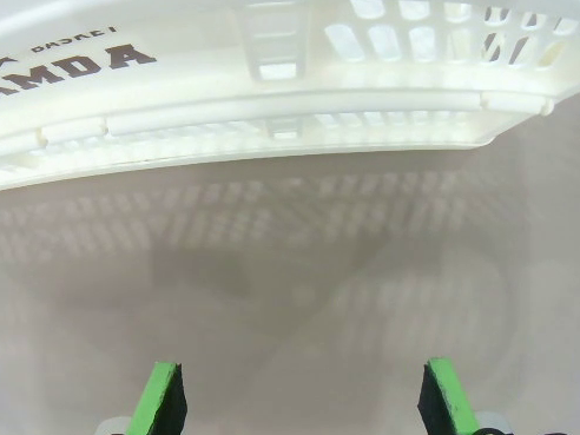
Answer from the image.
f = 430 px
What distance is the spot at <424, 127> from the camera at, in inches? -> It's 7.6in away.
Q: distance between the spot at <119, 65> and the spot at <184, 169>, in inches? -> approx 4.6in
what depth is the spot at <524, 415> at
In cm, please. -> Depth: 21.7cm.
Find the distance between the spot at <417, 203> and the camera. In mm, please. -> 224mm from the camera.
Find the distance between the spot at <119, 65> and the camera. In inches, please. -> Its depth is about 4.4in.
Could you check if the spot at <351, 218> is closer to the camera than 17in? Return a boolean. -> True
